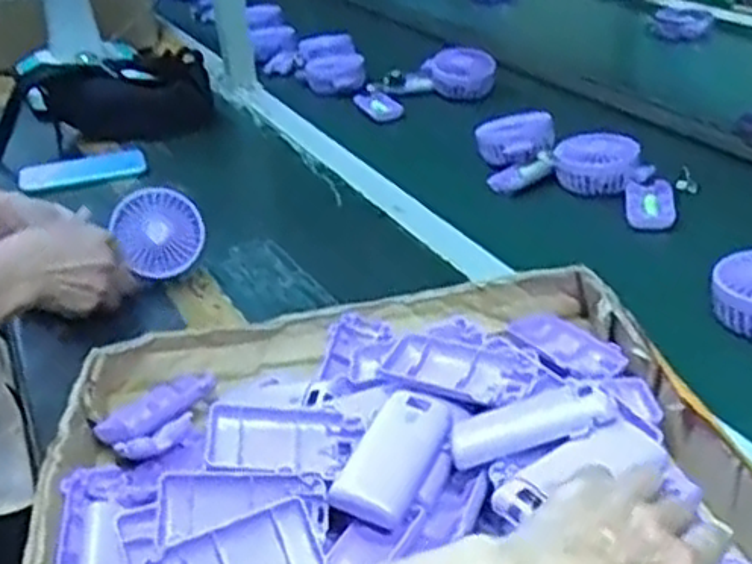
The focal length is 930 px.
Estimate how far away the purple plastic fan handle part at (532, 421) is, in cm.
52.4
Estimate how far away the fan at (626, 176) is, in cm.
99.3
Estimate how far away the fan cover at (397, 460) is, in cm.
53.7
